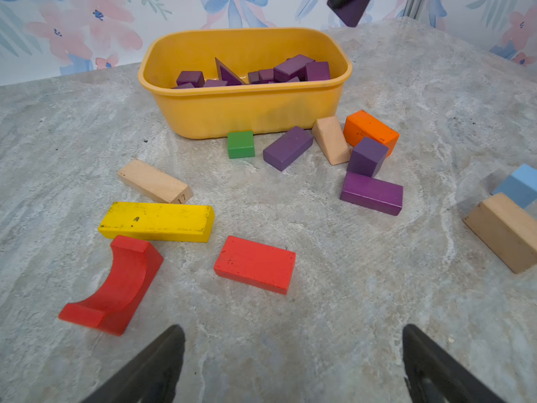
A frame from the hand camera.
If the gripper must move toward the tan block at pixel <519, 239>, should it shift left or right in the camera image? -> Right
If the green cube at pixel <239, 139> and the tan block at pixel <519, 239> were packed into a tray keeping their left-to-right order from the photo, which end would the tan block at pixel <519, 239> go in, left or right? -> Right
Using top-left origin pixel coordinates, which of the tan block at pixel <519, 239> or the green cube at pixel <239, 139> has the minimum vertical coordinate? -> The green cube
